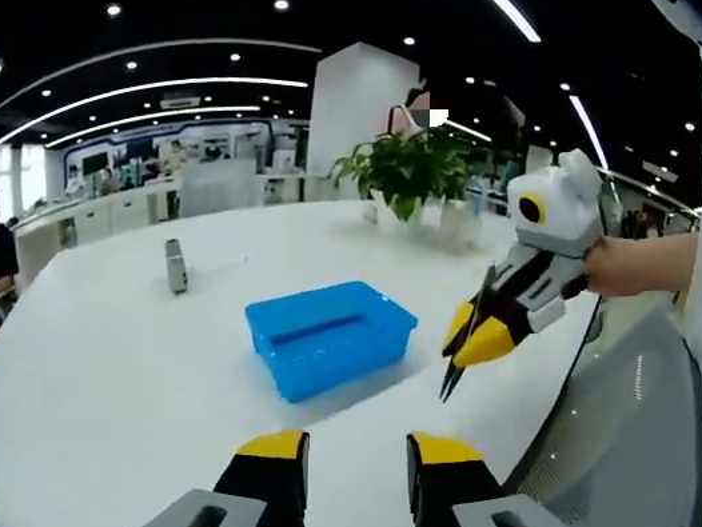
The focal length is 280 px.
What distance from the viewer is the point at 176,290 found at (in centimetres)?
42.0

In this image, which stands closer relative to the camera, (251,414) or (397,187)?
(251,414)

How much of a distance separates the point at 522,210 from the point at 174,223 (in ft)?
3.364

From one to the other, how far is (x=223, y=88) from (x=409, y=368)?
17.138 feet

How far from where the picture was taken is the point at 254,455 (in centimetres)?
7.7

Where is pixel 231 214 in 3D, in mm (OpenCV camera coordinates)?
(-446, -193, 981)

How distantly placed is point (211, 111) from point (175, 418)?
5311 millimetres

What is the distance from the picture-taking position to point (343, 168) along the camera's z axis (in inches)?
31.08

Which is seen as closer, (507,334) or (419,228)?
(507,334)

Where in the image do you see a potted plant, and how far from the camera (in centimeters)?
(406,170), 66.5 centimeters

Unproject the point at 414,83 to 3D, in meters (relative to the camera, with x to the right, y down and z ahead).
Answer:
(0.774, -2.344, 3.024)

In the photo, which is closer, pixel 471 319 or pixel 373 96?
pixel 471 319

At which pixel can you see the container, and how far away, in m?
(326, 336), 0.349 m

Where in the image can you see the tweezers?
(451, 379)

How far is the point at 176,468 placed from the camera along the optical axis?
0.508 feet

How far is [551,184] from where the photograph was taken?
0.166 m

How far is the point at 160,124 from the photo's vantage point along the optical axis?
145.71 inches

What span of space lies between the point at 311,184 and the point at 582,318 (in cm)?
337.1

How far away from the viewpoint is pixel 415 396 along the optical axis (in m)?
0.265

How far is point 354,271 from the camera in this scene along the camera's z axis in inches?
22.11
